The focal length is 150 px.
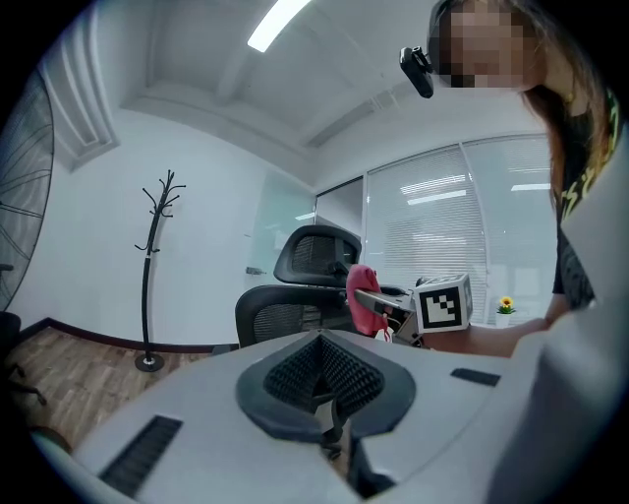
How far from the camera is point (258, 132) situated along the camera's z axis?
1779mm

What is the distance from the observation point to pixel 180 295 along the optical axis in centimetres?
113.3

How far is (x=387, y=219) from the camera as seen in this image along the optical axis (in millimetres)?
1405

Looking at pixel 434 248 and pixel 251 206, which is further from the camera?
pixel 251 206

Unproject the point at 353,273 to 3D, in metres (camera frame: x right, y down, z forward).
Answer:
(0.076, 0.040, 0.301)

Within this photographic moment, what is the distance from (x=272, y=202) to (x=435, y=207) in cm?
182.4

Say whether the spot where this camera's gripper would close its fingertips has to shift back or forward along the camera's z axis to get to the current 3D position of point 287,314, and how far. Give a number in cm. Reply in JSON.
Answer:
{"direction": "forward", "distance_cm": 19.5}

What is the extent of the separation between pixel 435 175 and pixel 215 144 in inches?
96.62

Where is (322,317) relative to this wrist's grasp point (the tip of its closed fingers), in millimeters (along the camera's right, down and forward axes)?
(7, 100, 233)

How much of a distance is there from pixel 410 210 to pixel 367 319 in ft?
4.49

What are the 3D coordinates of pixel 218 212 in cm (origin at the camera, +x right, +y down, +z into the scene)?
(-106.7, -45.7, 141.5)

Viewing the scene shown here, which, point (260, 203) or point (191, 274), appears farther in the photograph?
point (260, 203)

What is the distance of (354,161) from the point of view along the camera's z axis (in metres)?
1.84

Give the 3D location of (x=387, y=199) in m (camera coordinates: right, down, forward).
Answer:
(0.750, -0.579, 1.432)

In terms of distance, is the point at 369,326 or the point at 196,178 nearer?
the point at 369,326

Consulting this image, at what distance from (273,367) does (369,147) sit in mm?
2337

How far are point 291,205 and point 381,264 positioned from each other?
1435 mm

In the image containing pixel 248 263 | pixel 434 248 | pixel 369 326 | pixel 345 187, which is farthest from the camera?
pixel 345 187

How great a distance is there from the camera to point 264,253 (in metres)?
1.75

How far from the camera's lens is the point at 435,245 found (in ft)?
3.42

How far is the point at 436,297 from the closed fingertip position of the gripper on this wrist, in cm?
15.9

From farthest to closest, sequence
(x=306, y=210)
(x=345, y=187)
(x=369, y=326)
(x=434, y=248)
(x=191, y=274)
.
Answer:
(x=306, y=210) → (x=345, y=187) → (x=191, y=274) → (x=434, y=248) → (x=369, y=326)

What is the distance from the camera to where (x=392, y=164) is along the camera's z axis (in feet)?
4.68

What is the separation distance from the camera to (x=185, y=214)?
3.898 feet

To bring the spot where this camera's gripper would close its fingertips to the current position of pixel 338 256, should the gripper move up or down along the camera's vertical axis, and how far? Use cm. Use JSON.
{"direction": "up", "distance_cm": 4.6}

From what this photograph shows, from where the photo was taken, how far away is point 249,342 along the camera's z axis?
27.9 cm

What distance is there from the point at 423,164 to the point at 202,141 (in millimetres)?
2474
